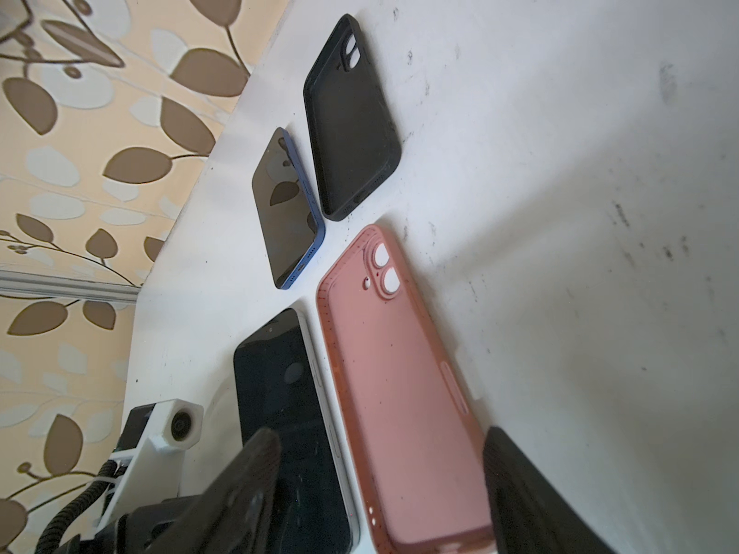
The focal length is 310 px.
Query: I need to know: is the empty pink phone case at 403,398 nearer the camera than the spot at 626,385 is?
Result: No.
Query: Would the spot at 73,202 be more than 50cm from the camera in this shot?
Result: Yes.
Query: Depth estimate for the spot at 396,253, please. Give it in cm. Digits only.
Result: 17.6
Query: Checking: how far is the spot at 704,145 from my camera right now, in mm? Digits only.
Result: 94
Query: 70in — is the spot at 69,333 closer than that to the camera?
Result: Yes.
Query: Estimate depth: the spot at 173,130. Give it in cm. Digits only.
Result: 51.7
